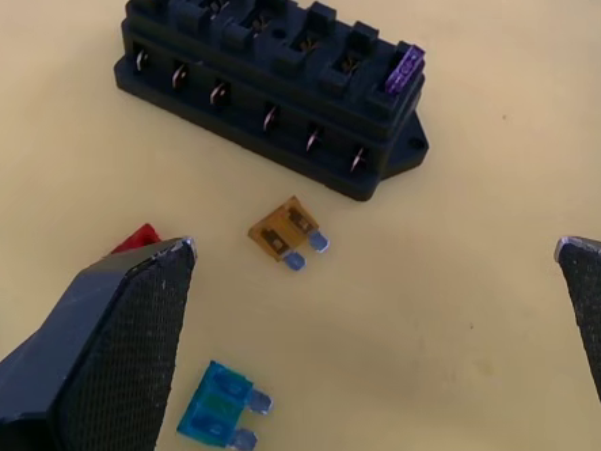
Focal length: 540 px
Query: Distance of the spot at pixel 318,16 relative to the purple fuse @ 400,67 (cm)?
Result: 3.3
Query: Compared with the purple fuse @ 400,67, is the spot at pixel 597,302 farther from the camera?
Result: No
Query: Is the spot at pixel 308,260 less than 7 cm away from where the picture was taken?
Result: No
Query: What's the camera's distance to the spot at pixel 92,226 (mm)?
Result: 158
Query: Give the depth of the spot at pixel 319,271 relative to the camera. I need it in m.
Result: 0.160
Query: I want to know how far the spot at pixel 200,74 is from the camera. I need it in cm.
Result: 17.7
